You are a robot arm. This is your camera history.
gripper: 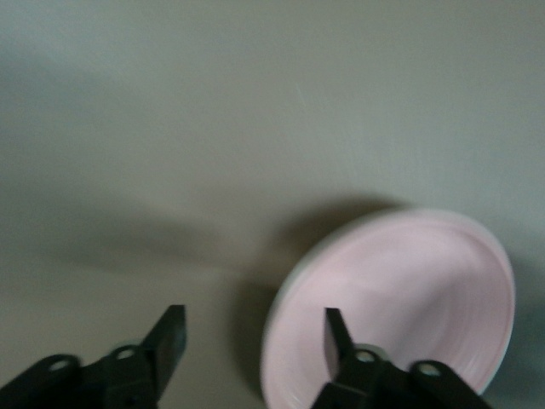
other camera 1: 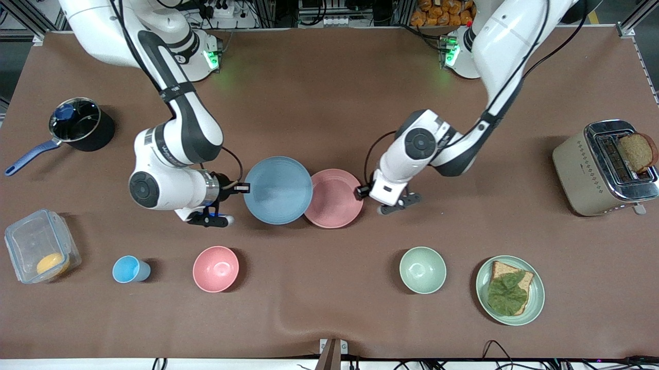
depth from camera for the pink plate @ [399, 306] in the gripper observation 23.7 cm
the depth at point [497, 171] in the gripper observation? 24.5 cm
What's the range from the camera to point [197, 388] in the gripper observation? 24.0 cm
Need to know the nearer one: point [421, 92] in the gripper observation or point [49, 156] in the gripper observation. Point [49, 156] in the gripper observation
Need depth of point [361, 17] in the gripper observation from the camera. 20.4 cm
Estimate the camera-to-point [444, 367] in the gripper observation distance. 10.3 cm
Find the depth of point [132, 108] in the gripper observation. 19.3 cm
